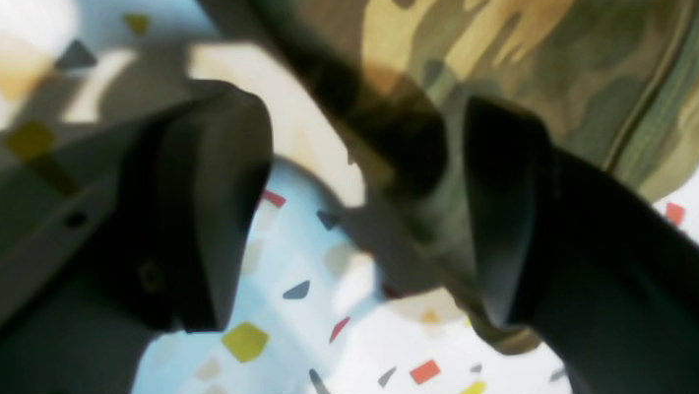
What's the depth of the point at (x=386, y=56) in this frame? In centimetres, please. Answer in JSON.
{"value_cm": 11.5}
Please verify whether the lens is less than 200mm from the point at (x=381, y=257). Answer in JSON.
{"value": true}
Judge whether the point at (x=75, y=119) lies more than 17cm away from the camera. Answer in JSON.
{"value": false}
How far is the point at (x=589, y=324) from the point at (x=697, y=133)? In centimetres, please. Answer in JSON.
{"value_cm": 13.5}
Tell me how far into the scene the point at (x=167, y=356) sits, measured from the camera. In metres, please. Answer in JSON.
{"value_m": 0.127}
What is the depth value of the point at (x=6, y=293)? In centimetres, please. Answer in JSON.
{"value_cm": 6.4}
